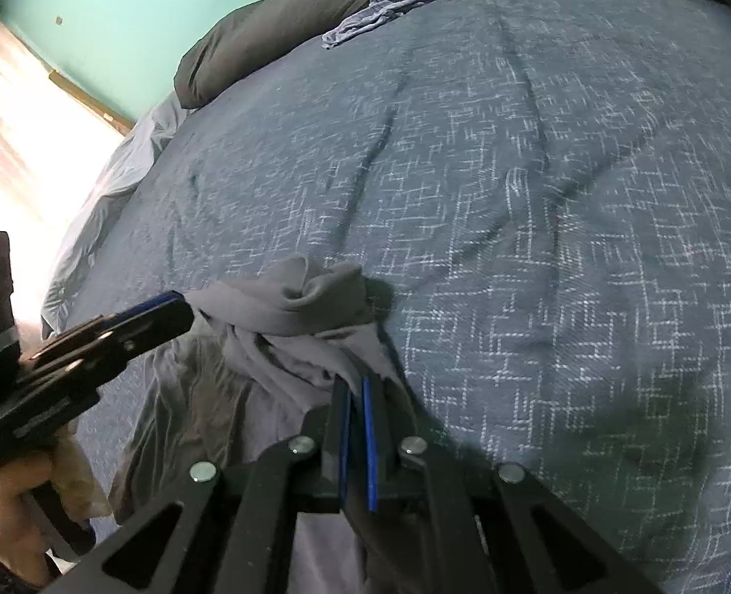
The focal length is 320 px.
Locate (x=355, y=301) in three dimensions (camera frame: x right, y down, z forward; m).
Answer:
(-0.004, 0.002, 0.141)

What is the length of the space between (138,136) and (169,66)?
0.39 metres

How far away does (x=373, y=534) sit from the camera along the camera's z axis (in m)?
0.09

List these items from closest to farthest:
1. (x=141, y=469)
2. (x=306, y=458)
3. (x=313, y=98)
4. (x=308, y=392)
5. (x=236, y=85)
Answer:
1. (x=306, y=458)
2. (x=308, y=392)
3. (x=141, y=469)
4. (x=313, y=98)
5. (x=236, y=85)

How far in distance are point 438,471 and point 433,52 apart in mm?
362

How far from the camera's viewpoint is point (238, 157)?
353mm

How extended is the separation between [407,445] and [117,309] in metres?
0.47

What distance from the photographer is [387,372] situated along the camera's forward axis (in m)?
0.12

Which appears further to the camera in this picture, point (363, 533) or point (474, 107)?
point (474, 107)

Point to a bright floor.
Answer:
[8,131]

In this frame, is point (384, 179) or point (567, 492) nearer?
point (567, 492)

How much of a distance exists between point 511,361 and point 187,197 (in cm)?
45.0

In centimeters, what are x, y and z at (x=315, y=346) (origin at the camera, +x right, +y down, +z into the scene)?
(-2.0, 2.0, 12.8)

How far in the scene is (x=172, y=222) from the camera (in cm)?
37.0

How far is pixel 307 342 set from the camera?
129mm

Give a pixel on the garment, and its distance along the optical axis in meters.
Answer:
(316, 300), 0.128 meters

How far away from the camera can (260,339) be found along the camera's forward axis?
138 millimetres

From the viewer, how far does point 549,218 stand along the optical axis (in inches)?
4.78

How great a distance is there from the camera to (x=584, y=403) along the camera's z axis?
0.09m
